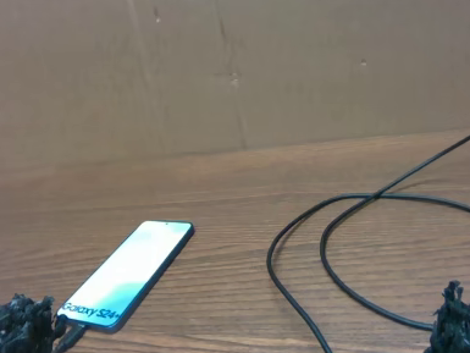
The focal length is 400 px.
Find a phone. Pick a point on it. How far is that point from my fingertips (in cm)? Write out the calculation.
Where the fingertips would meet: pixel (244, 319), depth ≈ 9.5 cm
Phone: pixel (100, 305), depth ≈ 37.5 cm
Ahead = object depth − fingertip depth = 37.5 − 9.5 = 28.0 cm
Right of the fingertips ≈ -13.7 cm
Down from the fingertips ≈ 9.1 cm
Distance = √(ahead² + right² + down²) = √(28.0² + (-13.7)² + 9.1²) = 32.5 cm
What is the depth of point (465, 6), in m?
0.509
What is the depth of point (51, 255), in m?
0.485
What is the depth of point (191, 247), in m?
0.446
